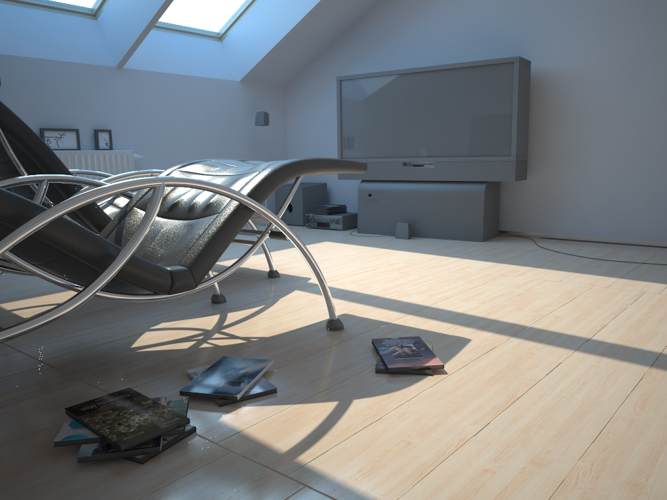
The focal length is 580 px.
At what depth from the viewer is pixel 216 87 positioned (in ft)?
18.9

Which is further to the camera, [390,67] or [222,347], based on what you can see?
[390,67]

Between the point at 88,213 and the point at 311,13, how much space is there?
3487mm

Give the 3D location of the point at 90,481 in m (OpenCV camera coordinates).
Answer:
(-0.55, 0.53, 1.31)

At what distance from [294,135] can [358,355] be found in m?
4.75

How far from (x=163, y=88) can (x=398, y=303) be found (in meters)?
3.56

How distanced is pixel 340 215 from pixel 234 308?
2.95 m

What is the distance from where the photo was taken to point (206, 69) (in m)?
5.71

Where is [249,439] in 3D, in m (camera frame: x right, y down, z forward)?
(-0.22, 0.49, 1.50)

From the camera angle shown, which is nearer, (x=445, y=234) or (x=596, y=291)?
(x=596, y=291)

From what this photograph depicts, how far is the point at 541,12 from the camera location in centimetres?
464

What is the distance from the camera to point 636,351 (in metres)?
2.09

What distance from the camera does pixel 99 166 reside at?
15.7ft

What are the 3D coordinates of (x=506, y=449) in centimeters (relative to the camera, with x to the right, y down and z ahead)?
(43, 49, 142)

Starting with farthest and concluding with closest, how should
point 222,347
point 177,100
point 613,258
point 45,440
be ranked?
point 177,100
point 613,258
point 222,347
point 45,440

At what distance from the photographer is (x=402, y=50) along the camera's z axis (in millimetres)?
5496

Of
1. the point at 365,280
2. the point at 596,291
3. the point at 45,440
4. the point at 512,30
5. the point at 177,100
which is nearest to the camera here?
the point at 45,440

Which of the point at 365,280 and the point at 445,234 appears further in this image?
the point at 445,234

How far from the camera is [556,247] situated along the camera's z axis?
4.39 m

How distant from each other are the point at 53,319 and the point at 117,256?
0.24 m

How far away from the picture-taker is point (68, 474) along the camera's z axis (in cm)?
134

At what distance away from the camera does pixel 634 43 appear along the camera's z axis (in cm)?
426

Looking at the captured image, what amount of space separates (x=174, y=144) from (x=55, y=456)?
14.4 ft
